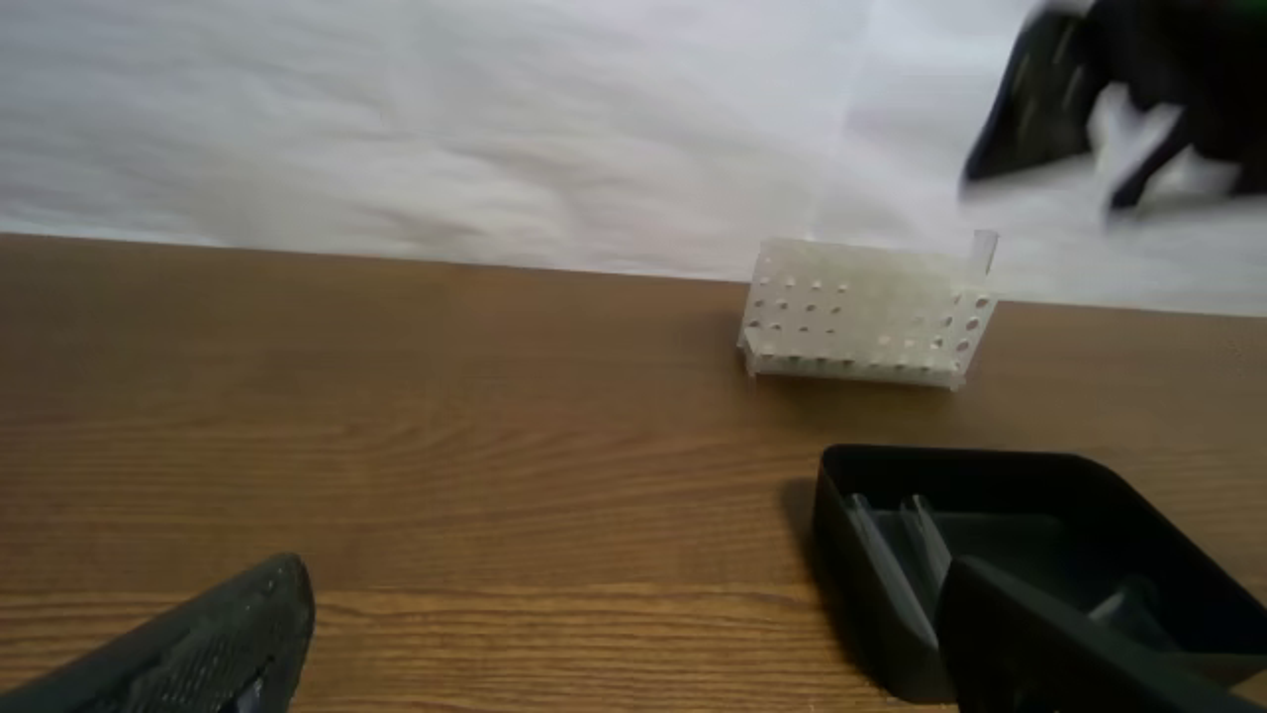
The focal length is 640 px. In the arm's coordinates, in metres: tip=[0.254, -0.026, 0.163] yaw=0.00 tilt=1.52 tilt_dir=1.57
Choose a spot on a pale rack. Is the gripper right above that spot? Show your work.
Pale rack: at (866, 311)
Where the gripper would land: below the picture
Offset right in the picture ≈ 0.187 m
Offset up in the picture ≈ 0.378 m
Picture right, in the arm's axes = (cos(yaw), sin(yaw)) = (cos(0.00), sin(0.00)) = (1.000, 0.000)
Picture up, in the arm's axes = (-sin(yaw), cos(yaw)) = (0.000, 1.000)
Move = offset right × picture right + offset up × picture up = 0.187 × (1.000, 0.000) + 0.378 × (0.000, 1.000) = (0.187, 0.378) m
Target = tip + move = (0.254, -0.026) + (0.187, 0.378) = (0.441, 0.352) m
Length of the move = √(0.187² + 0.378²) = 0.422 m
Lined up (within 0.02 m)? 0.422 ≥ 0.02, so no
